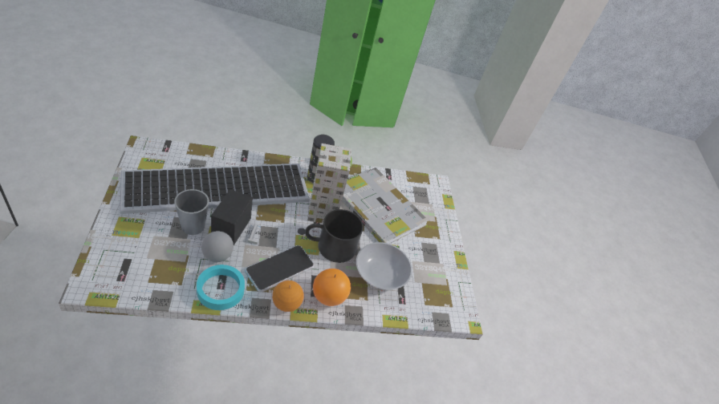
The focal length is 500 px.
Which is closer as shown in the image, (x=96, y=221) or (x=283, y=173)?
(x=96, y=221)

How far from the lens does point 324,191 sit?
1.151m

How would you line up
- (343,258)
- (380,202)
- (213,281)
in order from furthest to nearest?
(380,202) → (343,258) → (213,281)

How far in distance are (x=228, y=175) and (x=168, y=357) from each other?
2.935ft

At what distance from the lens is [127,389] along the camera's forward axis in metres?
1.691

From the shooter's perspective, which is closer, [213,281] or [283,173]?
[213,281]

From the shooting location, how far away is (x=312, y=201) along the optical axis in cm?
117.7

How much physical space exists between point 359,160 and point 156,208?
5.449 feet

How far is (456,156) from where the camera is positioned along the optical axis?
292.0cm

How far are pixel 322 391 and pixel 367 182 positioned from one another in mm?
897

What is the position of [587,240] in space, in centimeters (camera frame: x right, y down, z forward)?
(121.0, 20.2, 266.4)

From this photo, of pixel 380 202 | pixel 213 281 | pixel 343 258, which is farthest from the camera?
pixel 380 202

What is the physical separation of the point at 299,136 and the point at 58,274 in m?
1.334

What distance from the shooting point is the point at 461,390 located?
6.346 feet

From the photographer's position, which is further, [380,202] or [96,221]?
[380,202]

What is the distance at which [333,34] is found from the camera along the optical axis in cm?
259.0

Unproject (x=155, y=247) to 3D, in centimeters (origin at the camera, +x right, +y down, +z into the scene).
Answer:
(-44.3, 9.8, 108.9)

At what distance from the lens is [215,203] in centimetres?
118.9

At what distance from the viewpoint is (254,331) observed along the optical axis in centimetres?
192.6

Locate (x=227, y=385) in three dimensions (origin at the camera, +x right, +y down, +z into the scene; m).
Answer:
(-0.464, 0.645, 1.768)

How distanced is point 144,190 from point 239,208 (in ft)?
0.795

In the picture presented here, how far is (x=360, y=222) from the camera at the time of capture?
1151 mm

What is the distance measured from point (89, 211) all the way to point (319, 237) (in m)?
1.444
